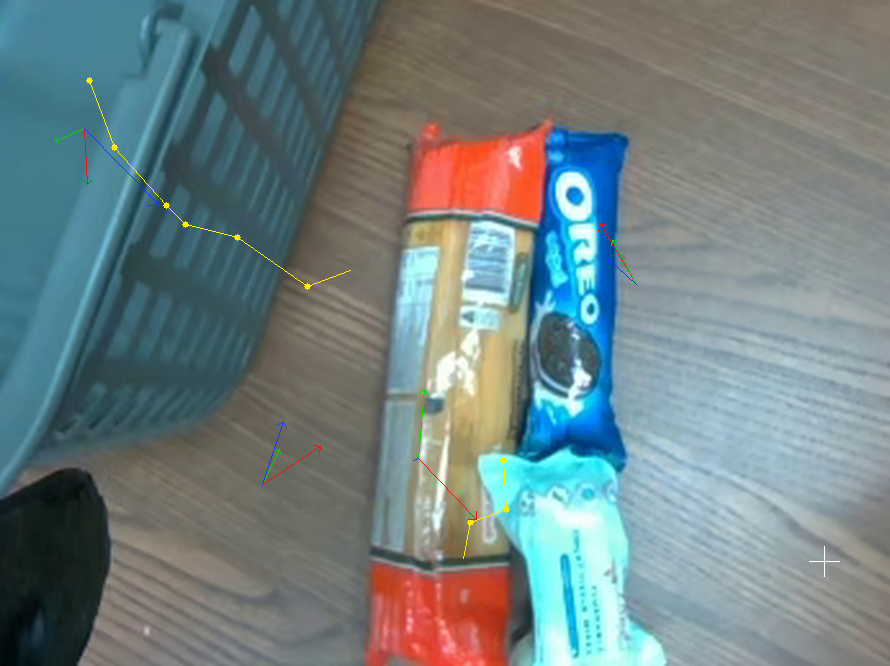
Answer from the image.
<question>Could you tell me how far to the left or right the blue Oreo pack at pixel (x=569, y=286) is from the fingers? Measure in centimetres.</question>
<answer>2.0 cm right</answer>
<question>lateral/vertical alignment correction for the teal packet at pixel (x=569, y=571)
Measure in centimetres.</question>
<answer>1.9 cm right / 26.5 cm down</answer>
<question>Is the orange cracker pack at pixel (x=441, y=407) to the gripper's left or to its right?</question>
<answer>left</answer>
